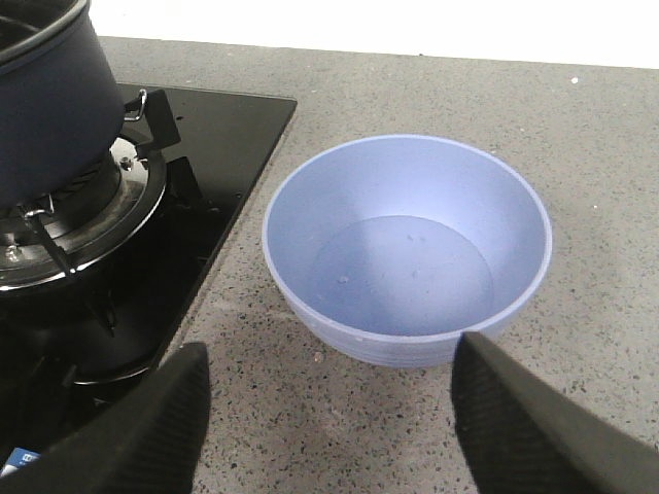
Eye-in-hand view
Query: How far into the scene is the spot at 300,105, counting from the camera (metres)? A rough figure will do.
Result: around 0.48 metres
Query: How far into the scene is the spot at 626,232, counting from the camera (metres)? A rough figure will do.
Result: around 0.35 metres
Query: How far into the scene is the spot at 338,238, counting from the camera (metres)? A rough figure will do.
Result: around 0.34 metres
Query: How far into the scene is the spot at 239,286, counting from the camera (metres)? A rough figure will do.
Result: around 0.34 metres
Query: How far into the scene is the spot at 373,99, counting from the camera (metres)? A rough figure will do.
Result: around 0.48 metres
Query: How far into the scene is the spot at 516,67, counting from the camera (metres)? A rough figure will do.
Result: around 0.50 metres
